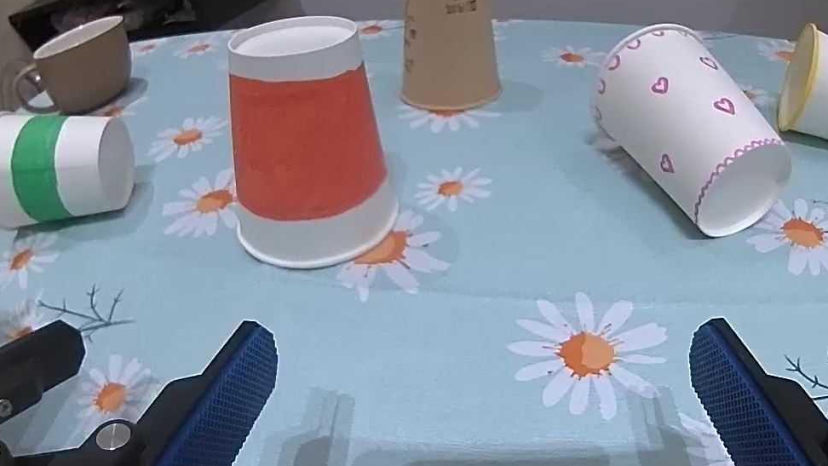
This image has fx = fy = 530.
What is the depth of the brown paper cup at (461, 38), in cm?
33.9
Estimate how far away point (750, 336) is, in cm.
17.3
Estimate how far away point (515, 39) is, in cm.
45.4
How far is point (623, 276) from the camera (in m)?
0.206
